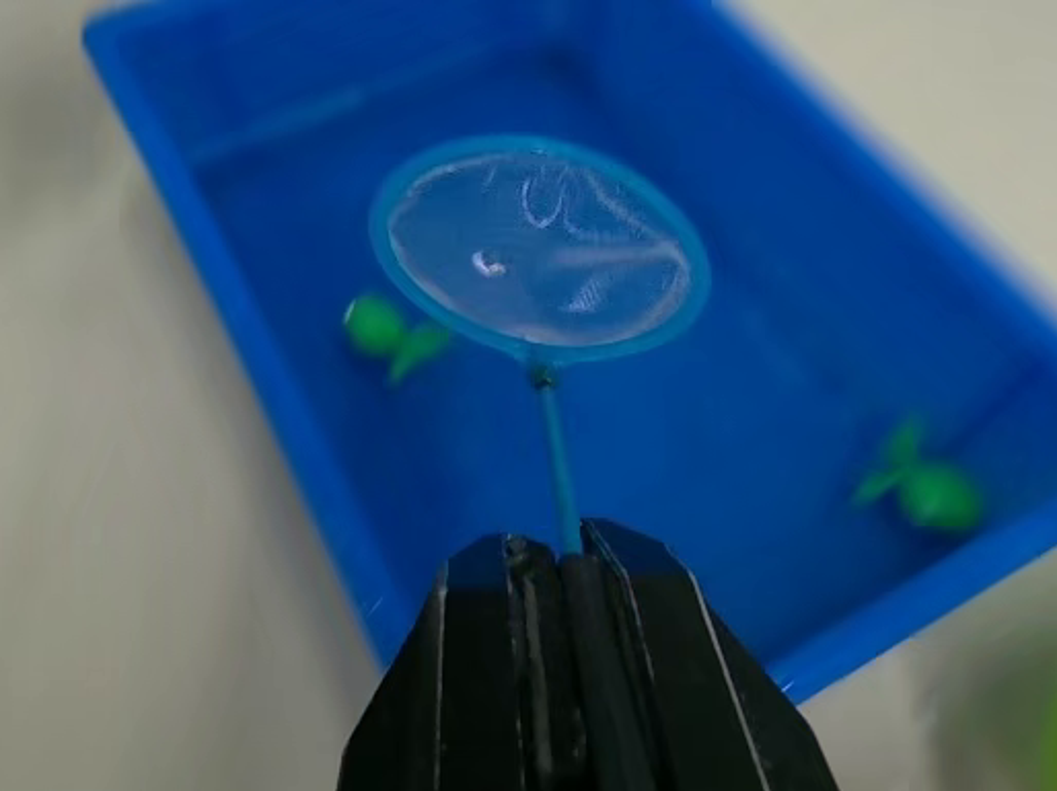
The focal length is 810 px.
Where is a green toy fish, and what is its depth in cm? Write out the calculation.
Position in the image: (940, 498)
Edges: (886, 462), (981, 520)
Span in pixels = sqrt((981 - 886)^2 + (520 - 462)^2) = 111 px
Real span: about 3.2 cm
Distance from the camera = focal length * real span / span in pixels = 810 * 3.2 / 111 = 23.4 cm
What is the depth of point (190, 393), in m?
0.290
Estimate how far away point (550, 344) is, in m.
0.188
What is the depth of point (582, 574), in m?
0.075
